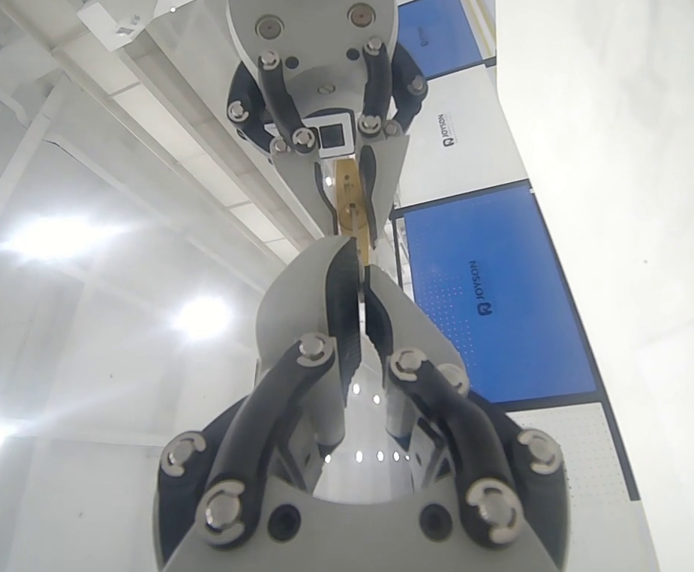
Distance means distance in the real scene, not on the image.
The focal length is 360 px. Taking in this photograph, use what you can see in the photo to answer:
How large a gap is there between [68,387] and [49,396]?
181 mm

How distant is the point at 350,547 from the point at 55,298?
15.940ft

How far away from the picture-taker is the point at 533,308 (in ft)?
6.83

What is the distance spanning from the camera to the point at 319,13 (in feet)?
0.47

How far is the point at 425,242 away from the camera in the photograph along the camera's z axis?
2511 mm

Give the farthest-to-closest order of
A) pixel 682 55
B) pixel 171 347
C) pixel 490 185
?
pixel 171 347 > pixel 490 185 > pixel 682 55

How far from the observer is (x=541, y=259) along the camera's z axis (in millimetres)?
2186

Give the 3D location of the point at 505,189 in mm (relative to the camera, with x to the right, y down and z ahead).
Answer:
(1132, -693, 2458)

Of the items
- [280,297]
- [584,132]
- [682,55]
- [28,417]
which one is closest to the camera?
[280,297]

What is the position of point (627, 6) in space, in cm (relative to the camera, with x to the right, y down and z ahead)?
(19.7, -19.7, 21.6)

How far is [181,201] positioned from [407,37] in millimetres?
3588

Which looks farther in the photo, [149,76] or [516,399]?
[149,76]

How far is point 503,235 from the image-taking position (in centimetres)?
233.0

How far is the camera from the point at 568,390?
186.0 cm

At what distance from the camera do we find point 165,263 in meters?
4.71

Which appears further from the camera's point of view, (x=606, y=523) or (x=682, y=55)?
(x=606, y=523)

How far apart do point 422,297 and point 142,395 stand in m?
3.69

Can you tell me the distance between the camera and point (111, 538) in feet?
12.71

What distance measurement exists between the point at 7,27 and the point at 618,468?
20.453 feet

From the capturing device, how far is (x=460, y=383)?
0.284 ft

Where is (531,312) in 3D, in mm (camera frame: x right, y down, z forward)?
(1108, 160, 2080)

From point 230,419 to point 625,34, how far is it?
0.34 m

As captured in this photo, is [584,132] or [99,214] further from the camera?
[99,214]
